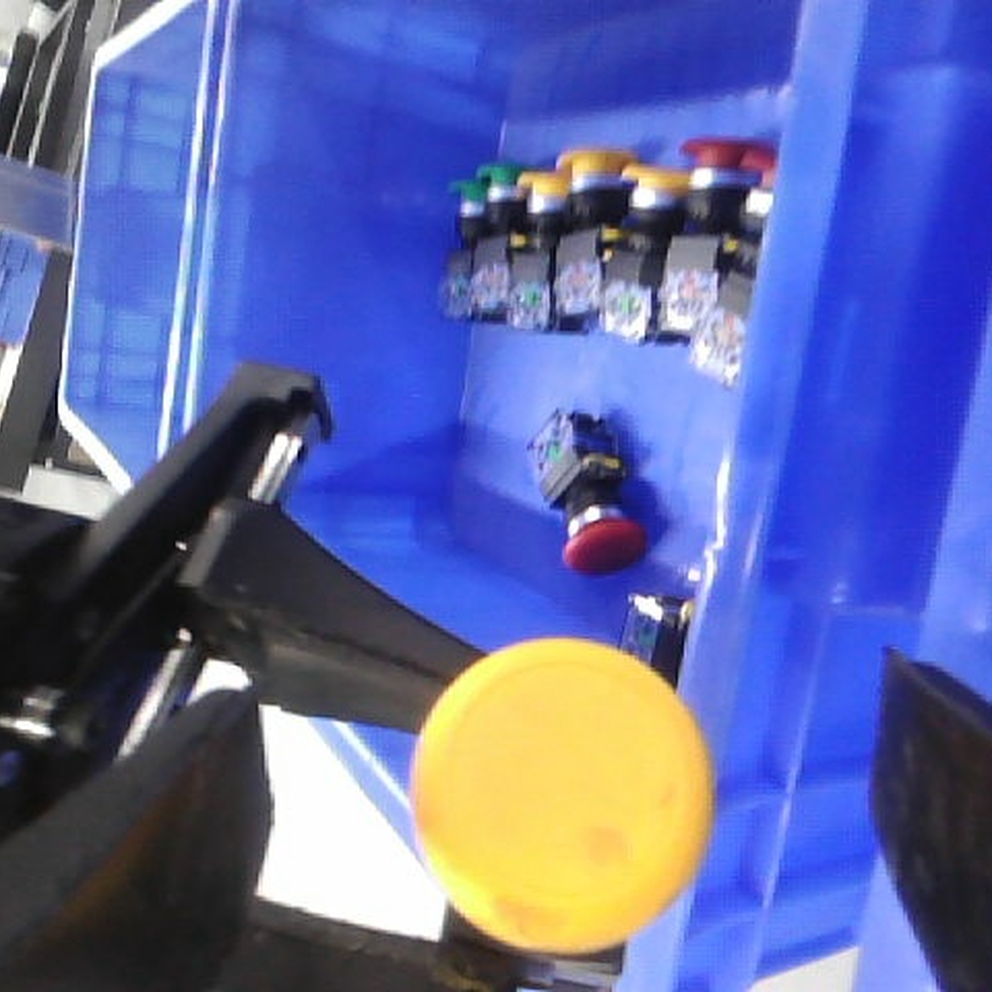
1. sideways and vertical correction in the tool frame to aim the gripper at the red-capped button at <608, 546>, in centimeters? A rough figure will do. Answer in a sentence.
The alignment correction needed for the red-capped button at <608, 546> in the tool frame is 2 cm right and 12 cm down.
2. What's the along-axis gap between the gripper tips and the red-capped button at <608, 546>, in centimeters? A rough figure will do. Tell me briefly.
Looks like 32 cm.
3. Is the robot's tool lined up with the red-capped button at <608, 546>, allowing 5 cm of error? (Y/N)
N
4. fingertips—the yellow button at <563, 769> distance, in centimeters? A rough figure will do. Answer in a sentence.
The fingertips are 1 cm from the yellow button at <563, 769>.
